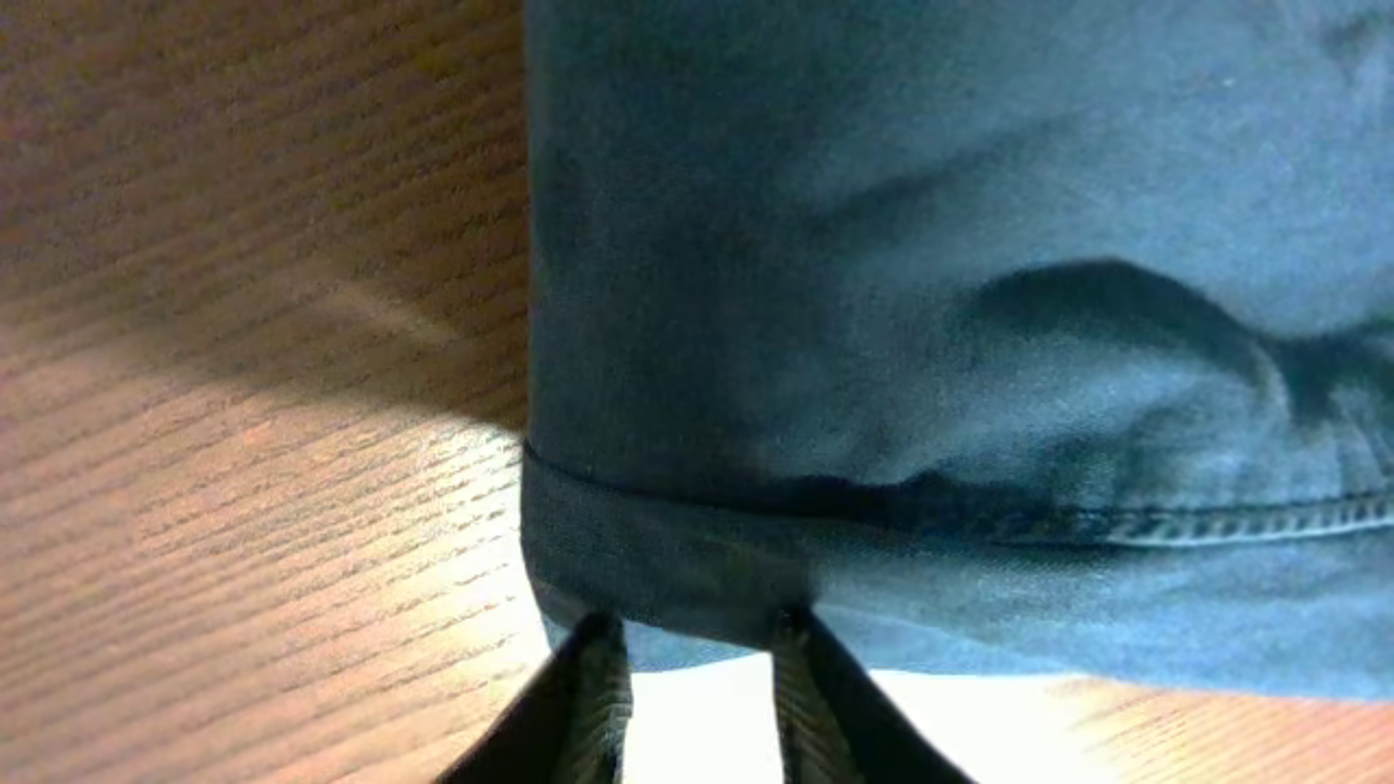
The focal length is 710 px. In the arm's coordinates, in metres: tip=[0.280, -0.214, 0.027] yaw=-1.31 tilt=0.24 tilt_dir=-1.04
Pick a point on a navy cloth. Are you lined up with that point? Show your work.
Navy cloth: pixel (965, 242)
Spot straight below the gripper: (663, 547)
Error right in the image ~ 0.049 m
Error up in the image ~ 0.047 m
Image right, in the arm's axes = (cos(yaw), sin(yaw)) = (cos(-1.31), sin(-1.31)) = (0.258, -0.966)
Image up, in the arm's axes = (-sin(yaw), cos(yaw)) = (0.966, 0.258)
Move = error right * image right + error up * image up = 0.049 * (0.258, -0.966) + 0.047 * (0.966, 0.258) = (0.058, -0.035) m
Goal = tip + move = (0.280, -0.214) + (0.058, -0.035) = (0.338, -0.249) m
Length of the move = sqrt(0.058**2 + (-0.035)**2) = 0.068 m
Lined up (within 0.02 m)? 0.068 >= 0.02, so no
